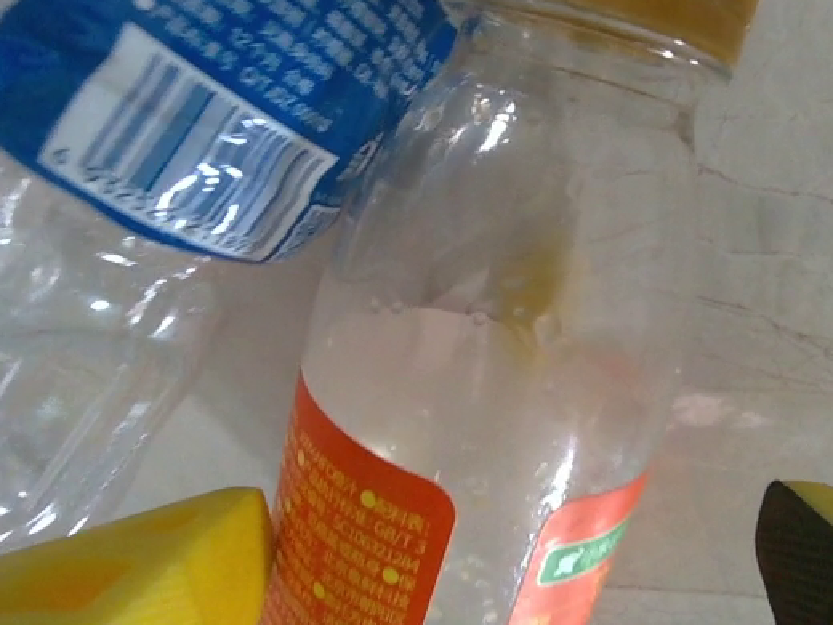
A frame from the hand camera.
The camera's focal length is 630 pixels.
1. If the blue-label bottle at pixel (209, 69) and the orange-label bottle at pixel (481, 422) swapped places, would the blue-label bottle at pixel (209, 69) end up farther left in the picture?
no
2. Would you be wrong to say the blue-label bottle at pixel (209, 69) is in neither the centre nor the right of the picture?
no
